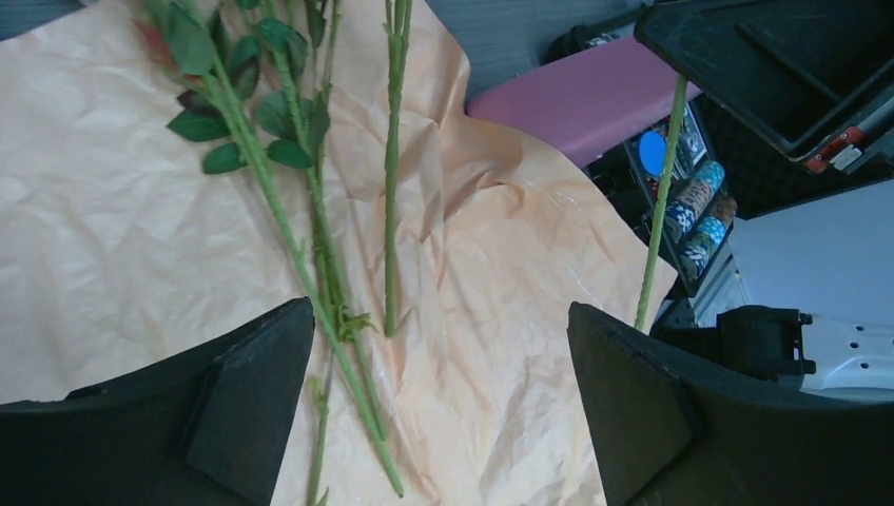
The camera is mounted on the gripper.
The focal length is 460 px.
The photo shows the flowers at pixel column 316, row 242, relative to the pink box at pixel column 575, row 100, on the left.
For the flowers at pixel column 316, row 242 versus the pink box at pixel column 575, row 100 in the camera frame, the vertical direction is down.
